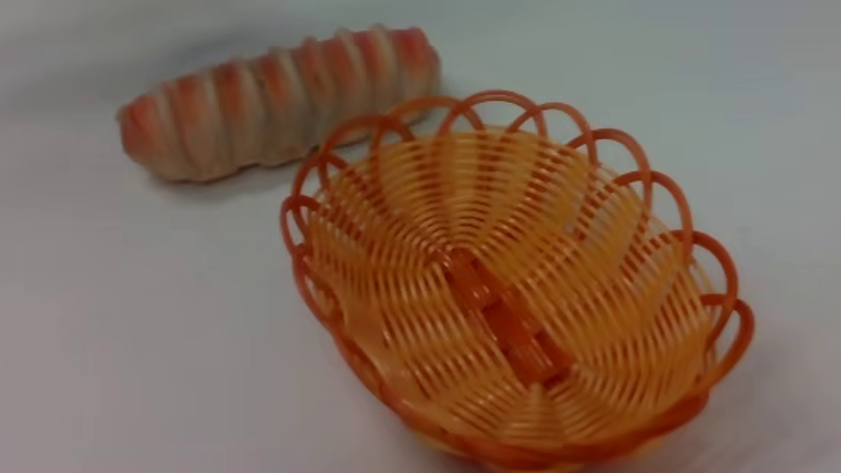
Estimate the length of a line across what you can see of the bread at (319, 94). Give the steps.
True span ≈ 14.5 cm
Edge pixels: (124, 148), (441, 62)
Span in pixels = √((441 - 124)² + (148 - 62)²) = 328 px
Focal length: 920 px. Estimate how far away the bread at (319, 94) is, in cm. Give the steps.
Depth = focal length × true span / span in pixels = 920 × 14.5 / 328 = 40.7 cm
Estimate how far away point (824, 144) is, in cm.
40.5
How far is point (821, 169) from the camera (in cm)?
39.0
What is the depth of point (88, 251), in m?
0.375
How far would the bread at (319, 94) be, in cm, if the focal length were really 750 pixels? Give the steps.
Depth = focal length × true span / span in pixels = 750 × 14.5 / 328 = 33.2 cm
